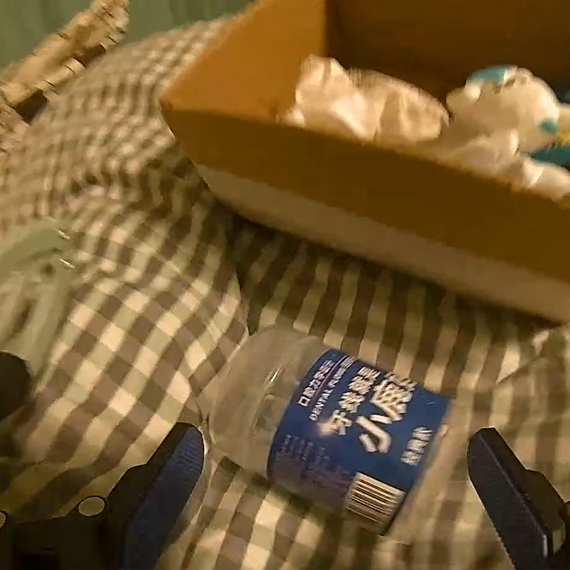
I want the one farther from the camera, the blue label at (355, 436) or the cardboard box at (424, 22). the cardboard box
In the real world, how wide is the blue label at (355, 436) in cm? ~4.9 cm
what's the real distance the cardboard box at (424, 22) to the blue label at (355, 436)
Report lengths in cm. ~27.0 cm
